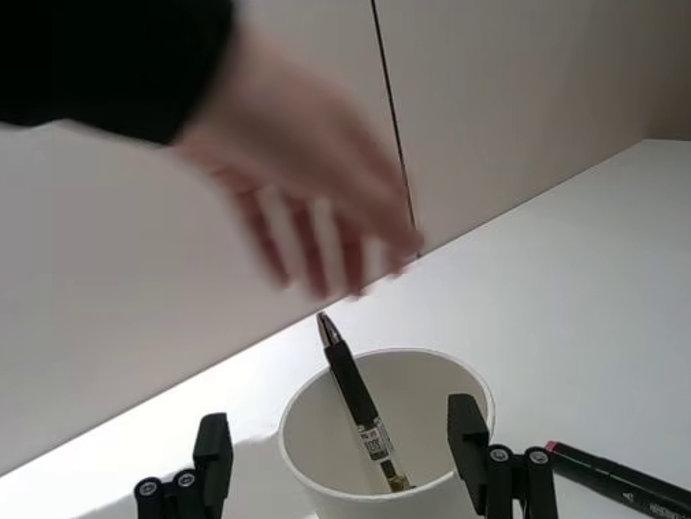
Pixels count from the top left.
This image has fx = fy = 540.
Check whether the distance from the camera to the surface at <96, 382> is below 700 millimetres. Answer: yes
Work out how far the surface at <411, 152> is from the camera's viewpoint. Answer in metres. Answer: roughly 0.56 metres
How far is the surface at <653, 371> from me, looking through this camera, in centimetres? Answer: roughly 38 centimetres
